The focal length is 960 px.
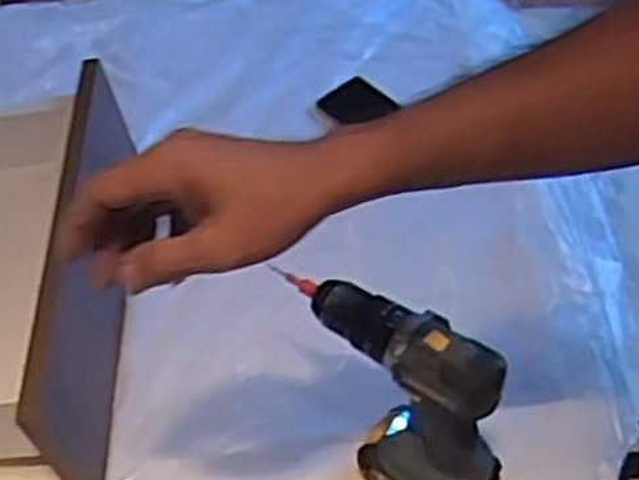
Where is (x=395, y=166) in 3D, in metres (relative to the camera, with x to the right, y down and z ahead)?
(0.038, -0.037, 0.496)

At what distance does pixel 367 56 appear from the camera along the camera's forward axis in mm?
1219

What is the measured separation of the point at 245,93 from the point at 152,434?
1.556 feet

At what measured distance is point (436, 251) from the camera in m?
0.992

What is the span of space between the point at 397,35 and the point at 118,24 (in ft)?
1.202

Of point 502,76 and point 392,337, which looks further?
point 392,337

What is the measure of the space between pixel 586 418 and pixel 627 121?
0.442 metres

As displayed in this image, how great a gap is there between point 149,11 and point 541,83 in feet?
2.908

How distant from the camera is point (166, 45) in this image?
1.238 meters

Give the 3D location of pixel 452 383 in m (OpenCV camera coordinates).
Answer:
(0.096, 0.104, 0.704)

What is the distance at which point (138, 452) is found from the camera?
885 mm

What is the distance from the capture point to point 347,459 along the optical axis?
2.889ft

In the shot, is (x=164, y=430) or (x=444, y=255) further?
(x=444, y=255)

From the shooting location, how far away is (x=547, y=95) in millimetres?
499

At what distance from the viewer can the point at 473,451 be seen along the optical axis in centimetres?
79.9

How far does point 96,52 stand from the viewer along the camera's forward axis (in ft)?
4.043

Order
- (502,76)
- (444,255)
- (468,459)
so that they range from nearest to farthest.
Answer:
1. (502,76)
2. (468,459)
3. (444,255)

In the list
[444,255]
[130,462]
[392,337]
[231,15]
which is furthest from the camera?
[231,15]

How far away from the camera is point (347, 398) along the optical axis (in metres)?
0.922

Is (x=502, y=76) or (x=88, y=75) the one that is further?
(x=88, y=75)

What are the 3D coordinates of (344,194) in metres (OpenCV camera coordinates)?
(0.013, -0.023, 0.494)

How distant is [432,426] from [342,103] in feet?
1.630

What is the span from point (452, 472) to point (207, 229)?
40.4 centimetres
